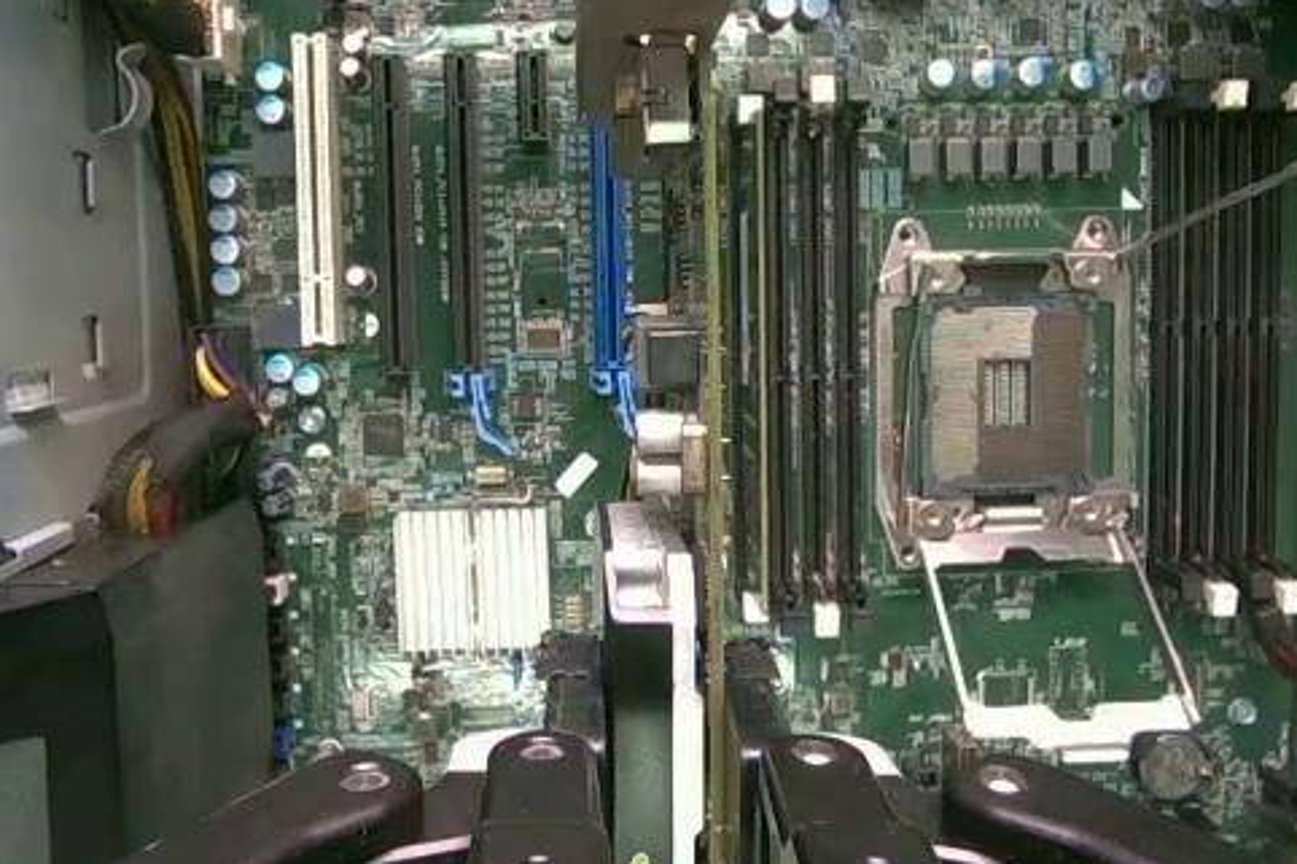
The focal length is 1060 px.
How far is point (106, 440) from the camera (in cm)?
25.1
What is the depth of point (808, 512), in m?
0.309
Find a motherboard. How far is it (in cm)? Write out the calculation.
Position in the image: (970, 95)
Endpoints: (221, 328), (1292, 328)
Apparent span = 1292 - 221 = 1071 px
True span ≈ 31.2 cm
Distance = focal length × true span / apparent span = 1060 × 31.2 / 1071 = 30.9 cm
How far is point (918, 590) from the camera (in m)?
0.314
